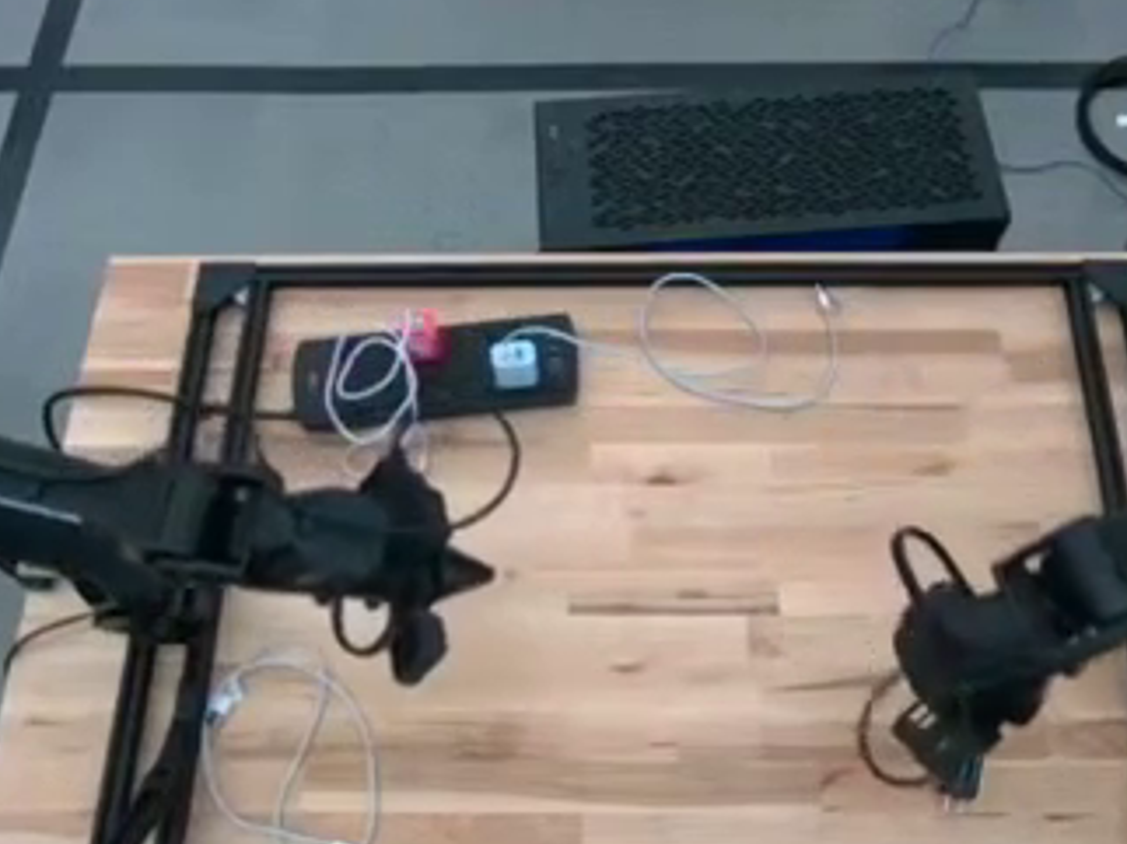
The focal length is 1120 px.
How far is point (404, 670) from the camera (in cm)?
81.5
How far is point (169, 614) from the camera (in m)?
0.922
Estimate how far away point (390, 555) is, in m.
0.813
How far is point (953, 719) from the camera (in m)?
0.809
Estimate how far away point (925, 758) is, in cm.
79.7
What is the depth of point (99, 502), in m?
0.737
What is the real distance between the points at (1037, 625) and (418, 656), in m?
0.427
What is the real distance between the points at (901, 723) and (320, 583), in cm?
43.4
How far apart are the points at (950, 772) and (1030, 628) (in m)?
0.132
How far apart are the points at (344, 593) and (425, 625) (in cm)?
6.8
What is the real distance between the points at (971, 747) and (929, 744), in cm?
3.1
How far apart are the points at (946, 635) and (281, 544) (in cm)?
43.9
